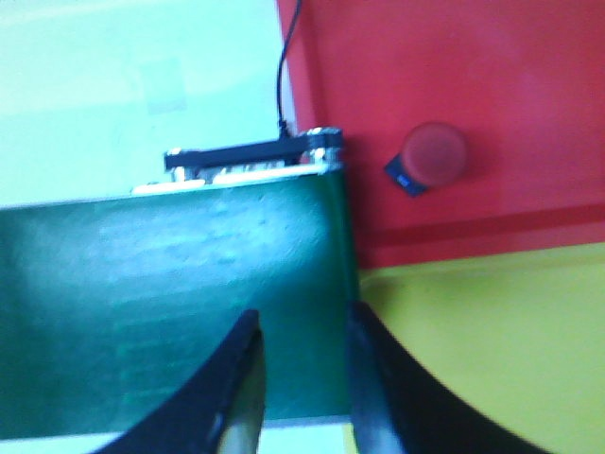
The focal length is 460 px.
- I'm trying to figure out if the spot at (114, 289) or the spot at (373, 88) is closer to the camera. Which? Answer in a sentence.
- From the camera's viewpoint, the closer of the spot at (114, 289) and the spot at (373, 88) is the spot at (114, 289).
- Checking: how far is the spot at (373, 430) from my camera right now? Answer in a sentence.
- The distance from the camera to the spot at (373, 430) is 8.2 centimetres.
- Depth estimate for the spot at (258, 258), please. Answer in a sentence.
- The spot at (258, 258) has a depth from the camera of 27.5 centimetres.
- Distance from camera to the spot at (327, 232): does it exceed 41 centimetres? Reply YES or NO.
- NO
